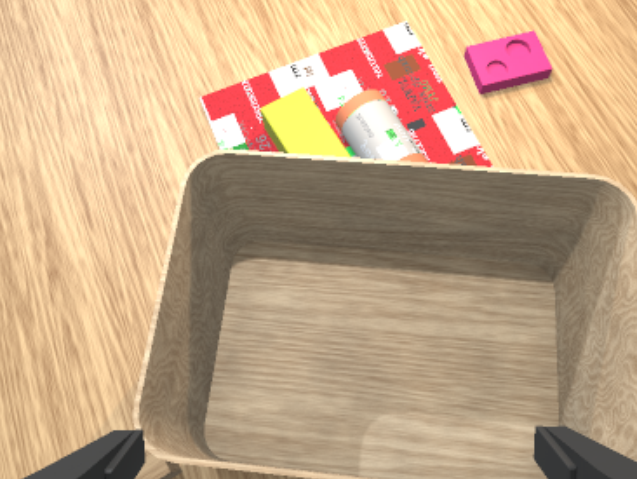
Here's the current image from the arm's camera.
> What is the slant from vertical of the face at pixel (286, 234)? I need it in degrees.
1°
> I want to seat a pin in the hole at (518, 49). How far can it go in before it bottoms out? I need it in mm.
7 mm
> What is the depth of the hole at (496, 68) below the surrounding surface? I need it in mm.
5 mm
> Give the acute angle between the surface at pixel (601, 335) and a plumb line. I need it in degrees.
0°
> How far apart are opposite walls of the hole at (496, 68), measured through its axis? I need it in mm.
24 mm
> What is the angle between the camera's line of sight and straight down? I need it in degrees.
23°
